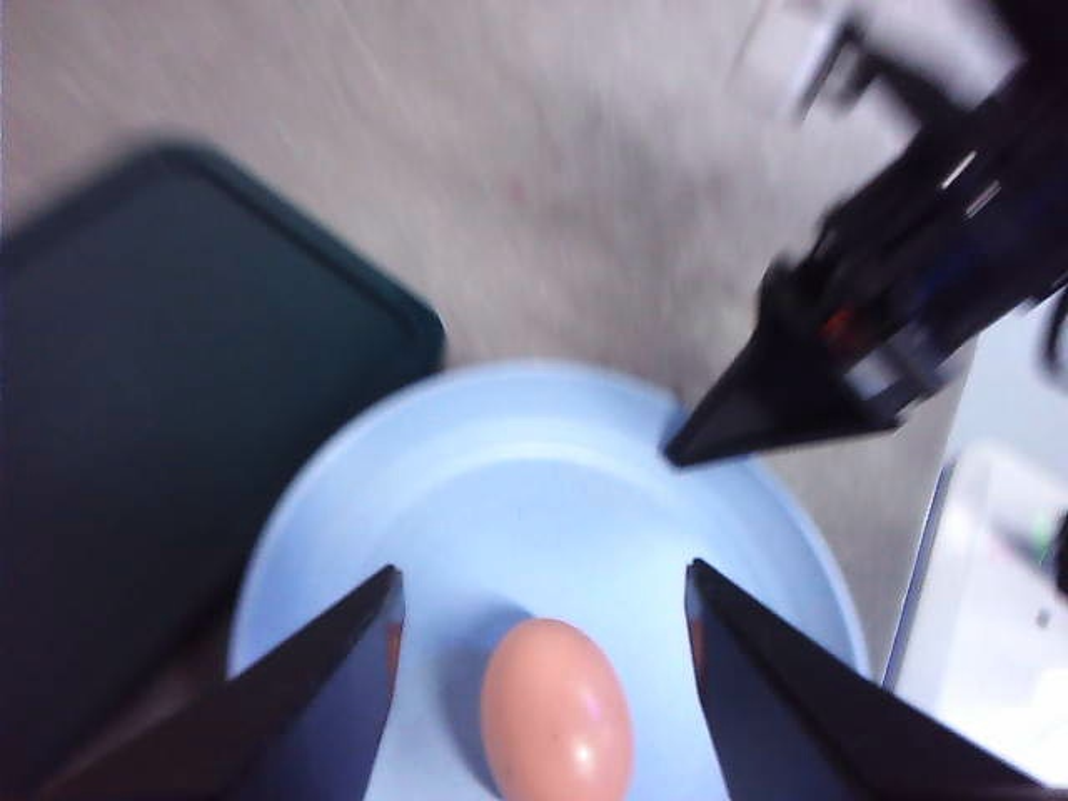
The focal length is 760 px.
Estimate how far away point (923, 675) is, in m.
0.32
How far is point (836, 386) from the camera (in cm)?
24.7
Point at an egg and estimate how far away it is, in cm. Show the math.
Position in the image: (554, 710)
Endpoints: (481, 709), (628, 709)
Apparent size = 628 - 481 = 147 px
Real size ≈ 4.2 cm
Distance = focal length * real size / apparent size = 760 * 4.2 / 147 = 21.7 cm
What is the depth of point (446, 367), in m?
0.33
